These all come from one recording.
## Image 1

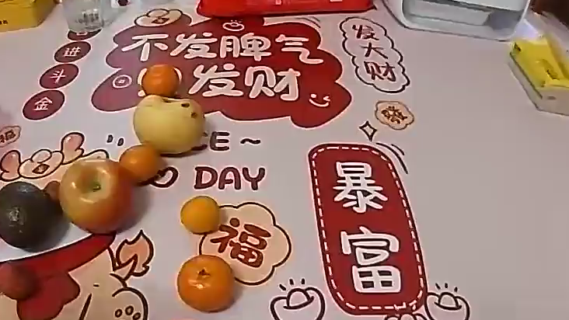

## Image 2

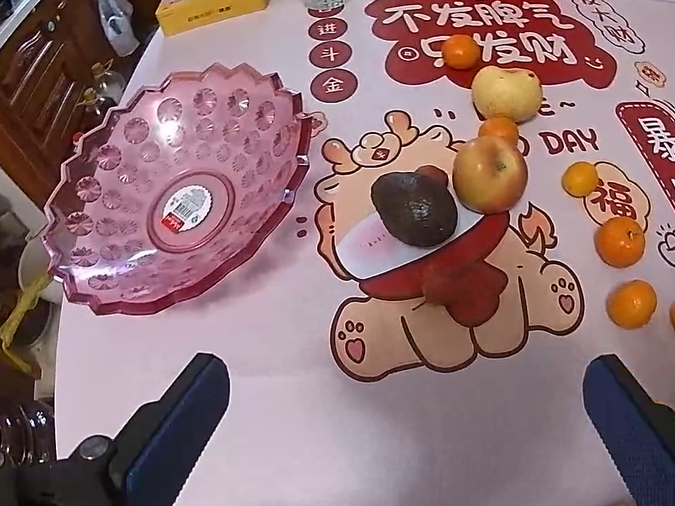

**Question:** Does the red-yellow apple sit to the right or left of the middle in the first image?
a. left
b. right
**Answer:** a

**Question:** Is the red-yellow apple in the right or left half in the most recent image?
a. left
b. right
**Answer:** b

